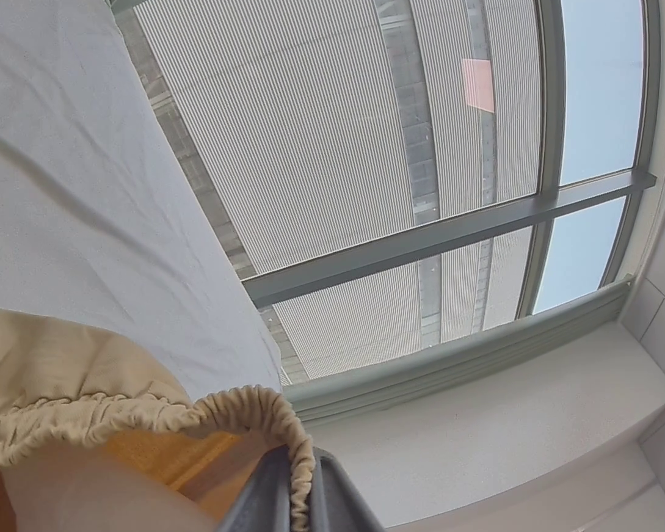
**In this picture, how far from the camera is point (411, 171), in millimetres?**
The camera is 1383 millimetres from point (411, 171).

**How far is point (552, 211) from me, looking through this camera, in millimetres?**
Around 1492 millimetres.

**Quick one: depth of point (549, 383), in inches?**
75 inches or so.

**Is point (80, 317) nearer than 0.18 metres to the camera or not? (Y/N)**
N

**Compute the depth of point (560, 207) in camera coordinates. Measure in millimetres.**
About 1491 millimetres from the camera.

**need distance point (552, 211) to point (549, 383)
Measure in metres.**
Just about 1.22 metres.

